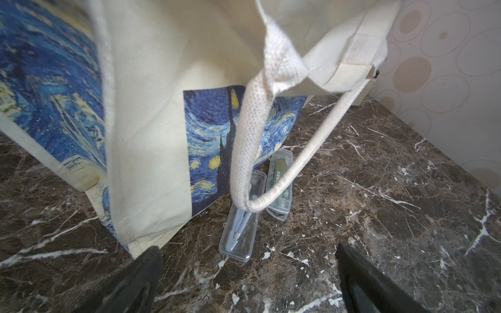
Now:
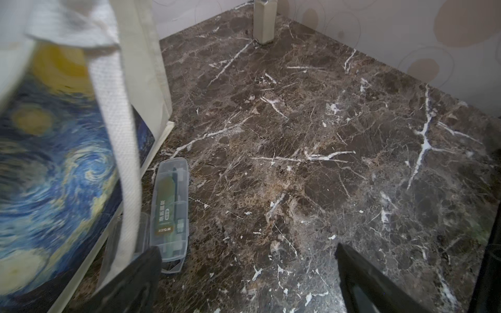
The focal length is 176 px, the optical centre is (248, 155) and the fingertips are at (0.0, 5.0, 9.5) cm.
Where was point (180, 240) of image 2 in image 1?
[285, 202]
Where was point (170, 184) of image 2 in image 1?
[283, 164]
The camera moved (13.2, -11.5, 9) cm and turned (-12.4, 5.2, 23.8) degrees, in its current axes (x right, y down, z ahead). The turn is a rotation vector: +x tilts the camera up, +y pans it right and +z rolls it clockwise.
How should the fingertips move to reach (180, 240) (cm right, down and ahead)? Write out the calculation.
Same point in image 1: (285, 202)
Lens distortion: small
With the camera's turn undone = (285, 202) rotated by (12.4, -5.2, -23.8) degrees = (276, 149)
Shift in x = 276 − 180 = 96 px
Pixels from centre = 276 − 248 = 28 px
Depth = (focal length × move right − pixels from centre × move ahead) ÷ shift = (176 × 13.2 − 28 × 9) ÷ 96 = (2323.2 − 252) ÷ 96 = 2071.2 ÷ 96 = 21.6 cm
Right of the camera ≈ -8.4 cm
Down from the camera ≈ 9.8 cm
Offset = (right, down, depth) − fingertips = (-8.4, 9.8, 21.6) − (0.0, 5.0, 9.5) = (-8.4, 4.8, 12.1) cm
Would the fingertips close on that exact spot? no
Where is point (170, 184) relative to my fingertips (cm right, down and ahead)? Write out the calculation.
Same point in image 1: (283, 164)
Lens distortion: small
With the camera's turn undone = (283, 164) rotated by (12.4, -5.2, -23.8) degrees = (260, 115)
Shift in x = 260 − 170 = 90 px
Pixels from centre = 260 − 248 = 12 px
Depth = (focal length × move right − pixels from centre × move ahead) ÷ shift = (176 × 13.2 − 12 × 9) ÷ 90 = (2323.2 − 108) ÷ 90 = 2215.2 ÷ 90 = 24.6 cm
Right of the camera ≈ -11.0 cm
Down from the camera ≈ 3.7 cm
Offset = (right, down, depth) − fingertips = (-11.0, 3.7, 24.6) − (0.0, 5.0, 9.5) = (-11.0, -1.3, 15.1) cm
Would the fingertips close on that exact spot? no
